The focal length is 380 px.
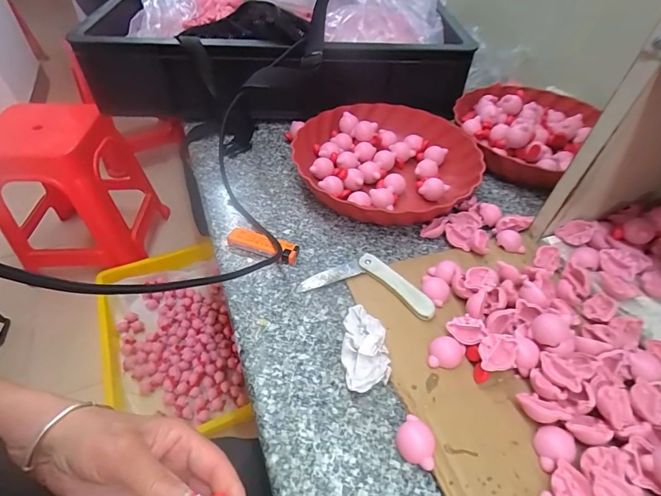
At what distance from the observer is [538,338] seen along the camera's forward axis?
332mm

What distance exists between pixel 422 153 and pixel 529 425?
0.371 metres

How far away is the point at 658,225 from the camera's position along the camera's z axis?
0.406 m

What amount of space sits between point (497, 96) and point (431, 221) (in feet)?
1.037

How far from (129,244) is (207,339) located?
1.417ft

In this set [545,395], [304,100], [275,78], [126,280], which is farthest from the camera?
[126,280]

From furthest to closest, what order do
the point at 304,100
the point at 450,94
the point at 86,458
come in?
the point at 450,94 > the point at 304,100 > the point at 86,458

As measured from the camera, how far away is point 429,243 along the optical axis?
0.447m

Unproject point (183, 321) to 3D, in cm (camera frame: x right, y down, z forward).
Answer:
(-46.0, 23.1, 117.6)

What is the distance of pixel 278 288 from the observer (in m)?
0.396

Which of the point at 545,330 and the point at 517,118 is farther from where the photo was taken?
the point at 517,118

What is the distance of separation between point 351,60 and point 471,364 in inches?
18.19

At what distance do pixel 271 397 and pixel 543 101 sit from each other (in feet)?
2.010

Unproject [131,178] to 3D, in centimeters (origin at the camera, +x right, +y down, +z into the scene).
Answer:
(-76.6, -26.8, 144.8)

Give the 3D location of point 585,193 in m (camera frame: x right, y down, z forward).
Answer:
(0.268, -0.058, 0.394)

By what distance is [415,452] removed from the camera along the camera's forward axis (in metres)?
0.282

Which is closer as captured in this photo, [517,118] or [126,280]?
[517,118]

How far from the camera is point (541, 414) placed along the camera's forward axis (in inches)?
11.53

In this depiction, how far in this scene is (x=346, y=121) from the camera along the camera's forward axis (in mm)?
556

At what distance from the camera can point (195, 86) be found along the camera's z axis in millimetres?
561

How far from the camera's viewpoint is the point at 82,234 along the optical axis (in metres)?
1.594

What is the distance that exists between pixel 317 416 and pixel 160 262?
3.761ft
